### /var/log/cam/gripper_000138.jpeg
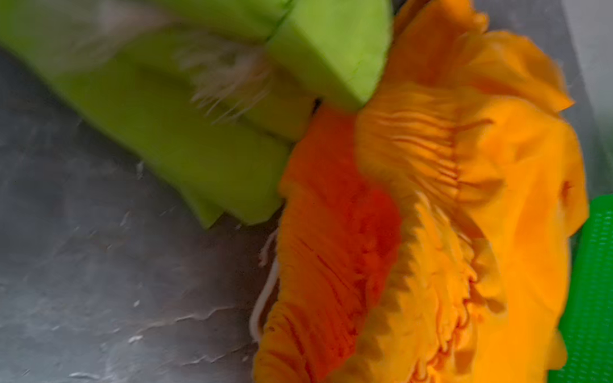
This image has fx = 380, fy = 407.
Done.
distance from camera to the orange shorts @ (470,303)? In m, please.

around 0.159 meters

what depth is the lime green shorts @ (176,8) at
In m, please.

around 0.118 meters

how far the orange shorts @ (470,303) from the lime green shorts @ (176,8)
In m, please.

around 0.150 meters

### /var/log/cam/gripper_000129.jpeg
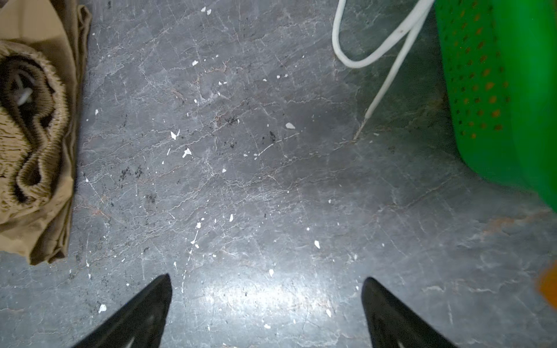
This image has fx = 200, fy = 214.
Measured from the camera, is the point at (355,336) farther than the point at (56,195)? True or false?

false

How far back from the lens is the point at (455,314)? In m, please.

around 0.153 meters

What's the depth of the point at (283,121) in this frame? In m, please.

around 0.186 meters

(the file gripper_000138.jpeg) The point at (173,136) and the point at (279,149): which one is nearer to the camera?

the point at (173,136)

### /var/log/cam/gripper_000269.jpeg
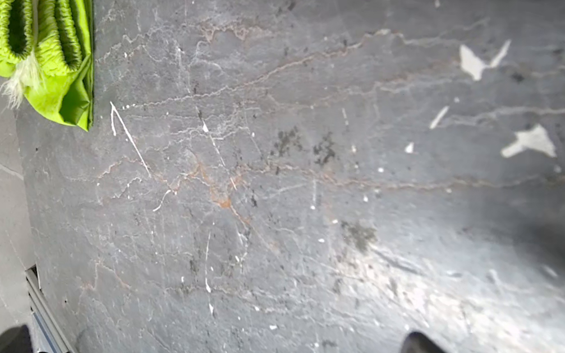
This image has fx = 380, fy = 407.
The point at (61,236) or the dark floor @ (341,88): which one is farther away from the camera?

the point at (61,236)

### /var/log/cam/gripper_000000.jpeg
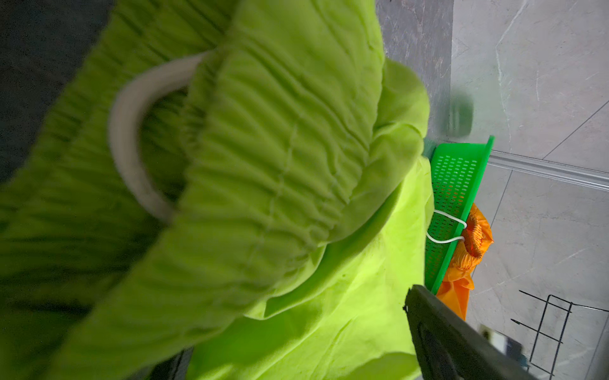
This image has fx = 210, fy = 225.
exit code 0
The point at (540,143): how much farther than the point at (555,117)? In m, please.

around 0.099 meters

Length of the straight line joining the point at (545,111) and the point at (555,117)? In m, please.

around 0.031 meters

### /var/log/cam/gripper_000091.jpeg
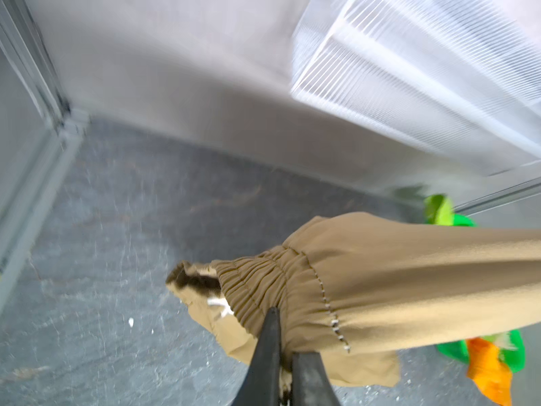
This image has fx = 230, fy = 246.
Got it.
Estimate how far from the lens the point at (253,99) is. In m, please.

around 0.430 meters

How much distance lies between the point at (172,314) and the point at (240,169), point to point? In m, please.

around 0.298 meters

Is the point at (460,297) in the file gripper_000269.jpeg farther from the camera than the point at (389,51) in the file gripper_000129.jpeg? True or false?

false

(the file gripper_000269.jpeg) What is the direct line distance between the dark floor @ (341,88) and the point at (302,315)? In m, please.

around 0.100 meters

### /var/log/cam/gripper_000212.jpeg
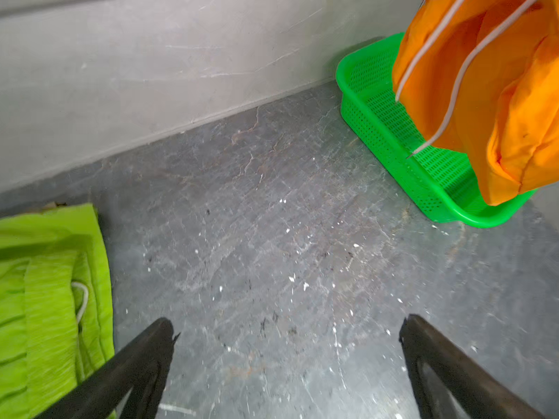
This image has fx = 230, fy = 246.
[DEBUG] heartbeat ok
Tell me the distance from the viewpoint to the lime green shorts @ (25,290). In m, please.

around 0.295 meters

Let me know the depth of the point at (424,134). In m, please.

around 0.335 meters

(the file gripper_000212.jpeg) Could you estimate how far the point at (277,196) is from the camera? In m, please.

around 0.431 meters

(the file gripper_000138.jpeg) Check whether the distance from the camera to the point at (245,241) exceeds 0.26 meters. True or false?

false

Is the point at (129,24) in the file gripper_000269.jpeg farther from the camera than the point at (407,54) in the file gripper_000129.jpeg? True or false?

true

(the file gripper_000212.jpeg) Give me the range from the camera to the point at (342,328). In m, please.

around 0.361 meters

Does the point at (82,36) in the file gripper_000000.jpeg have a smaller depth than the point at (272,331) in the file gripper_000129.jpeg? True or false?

true

